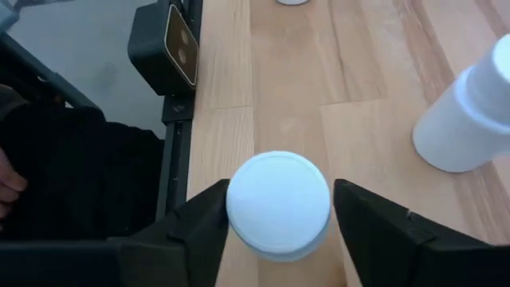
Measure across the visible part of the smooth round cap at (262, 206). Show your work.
Real span: about 3.4 cm
Edges: (226, 206), (330, 206)
Apparent span = 330 - 226 = 104 px
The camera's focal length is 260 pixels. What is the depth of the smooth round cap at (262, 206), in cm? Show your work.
Distance = focal length * real span / apparent span = 260 * 3.4 / 104 = 8.5 cm
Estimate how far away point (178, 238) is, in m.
0.059
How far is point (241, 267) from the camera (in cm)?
14.3
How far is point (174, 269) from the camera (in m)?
0.052
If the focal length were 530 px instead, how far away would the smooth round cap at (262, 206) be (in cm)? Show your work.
Distance = focal length * real span / apparent span = 530 * 3.4 / 104 = 17.3 cm
